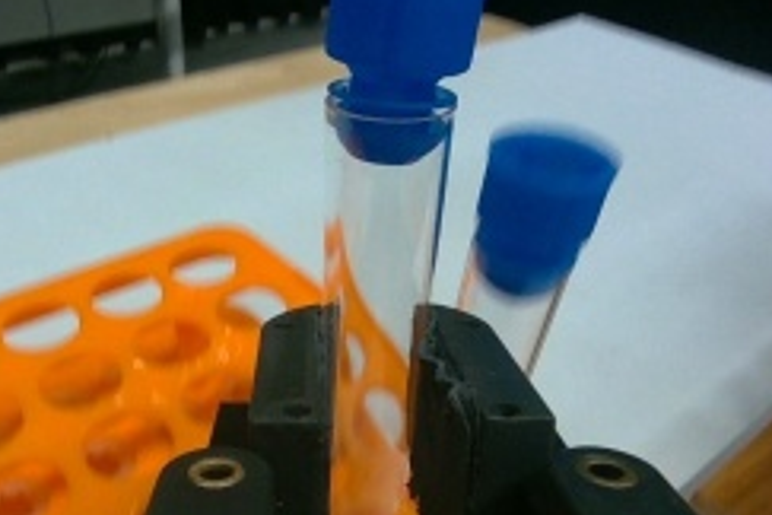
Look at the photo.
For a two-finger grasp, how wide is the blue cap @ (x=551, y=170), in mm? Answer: Around 15 mm
